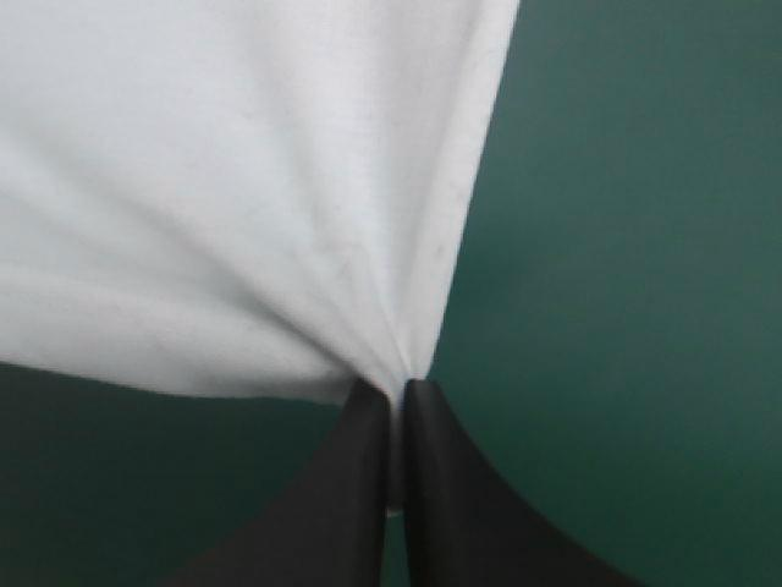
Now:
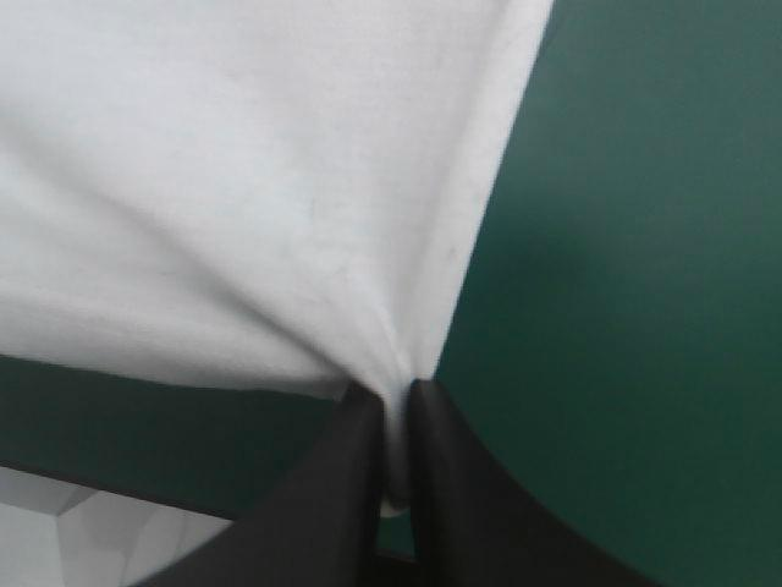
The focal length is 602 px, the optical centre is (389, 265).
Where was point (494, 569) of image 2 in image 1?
on the gripper
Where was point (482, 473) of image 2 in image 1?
on the gripper
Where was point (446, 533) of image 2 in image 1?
on the gripper
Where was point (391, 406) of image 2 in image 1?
moved
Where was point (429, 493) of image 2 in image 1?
on the gripper
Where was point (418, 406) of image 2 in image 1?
on the gripper
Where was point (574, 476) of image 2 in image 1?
out of view
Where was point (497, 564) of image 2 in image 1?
on the gripper
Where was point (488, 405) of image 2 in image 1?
out of view
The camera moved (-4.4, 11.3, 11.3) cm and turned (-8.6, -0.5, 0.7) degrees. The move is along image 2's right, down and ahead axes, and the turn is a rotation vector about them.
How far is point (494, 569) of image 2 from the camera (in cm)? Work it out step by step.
In image 1: it moves with the camera, so can't triangulate
Depth ≈ 6.2 cm
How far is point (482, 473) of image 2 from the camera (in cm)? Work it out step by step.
In image 1: it moves with the camera, so can't triangulate
Depth ≈ 8.5 cm
